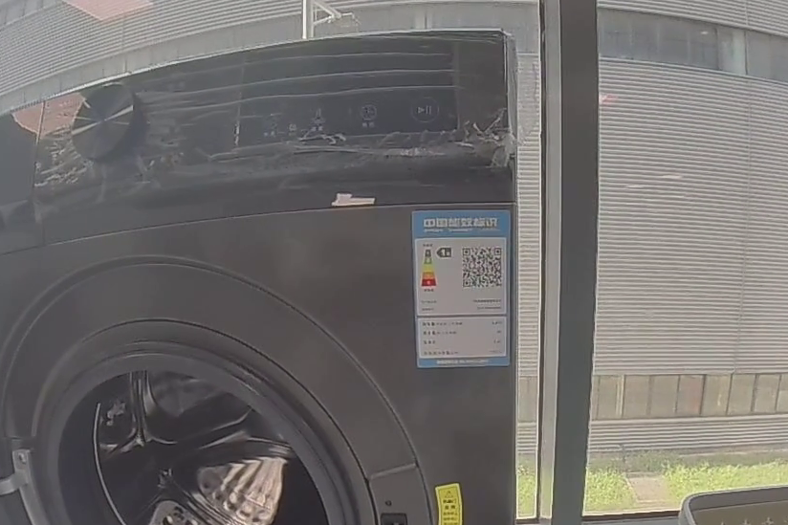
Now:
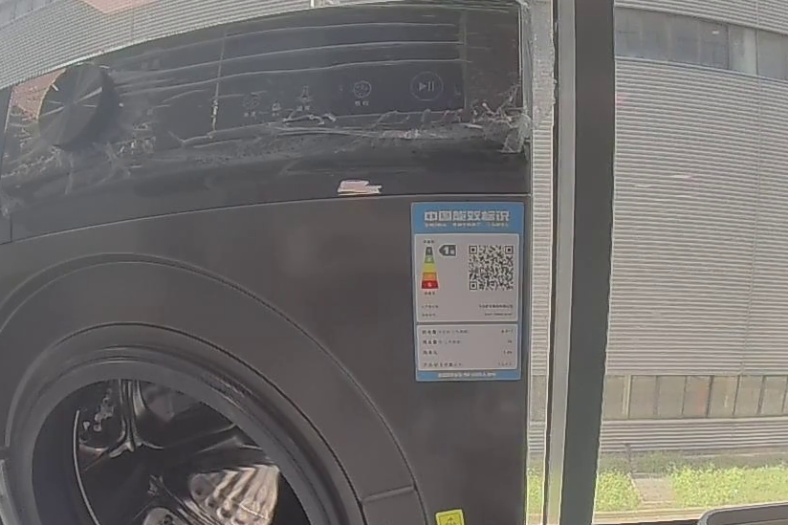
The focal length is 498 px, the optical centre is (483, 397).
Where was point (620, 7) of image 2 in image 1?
[608, 9]
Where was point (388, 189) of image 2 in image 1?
[385, 200]
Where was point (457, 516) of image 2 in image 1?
[454, 490]
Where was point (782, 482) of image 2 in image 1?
[768, 472]
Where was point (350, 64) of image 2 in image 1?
[357, 89]
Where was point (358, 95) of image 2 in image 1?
[364, 117]
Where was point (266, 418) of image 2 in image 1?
[281, 402]
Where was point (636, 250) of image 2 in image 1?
[627, 249]
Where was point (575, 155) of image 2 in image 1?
[561, 161]
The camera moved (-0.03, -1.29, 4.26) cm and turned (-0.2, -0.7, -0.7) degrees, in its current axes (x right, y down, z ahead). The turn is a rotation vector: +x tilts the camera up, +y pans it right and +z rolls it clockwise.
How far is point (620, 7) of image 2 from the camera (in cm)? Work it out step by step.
In image 1: (608, 9)
Lens distortion: too large to triangulate
Depth by eye ≈ 75.2 cm
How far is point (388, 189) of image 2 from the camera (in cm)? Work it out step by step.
In image 1: (385, 200)
Lens distortion: too large to triangulate
Depth by eye ≈ 27.8 cm
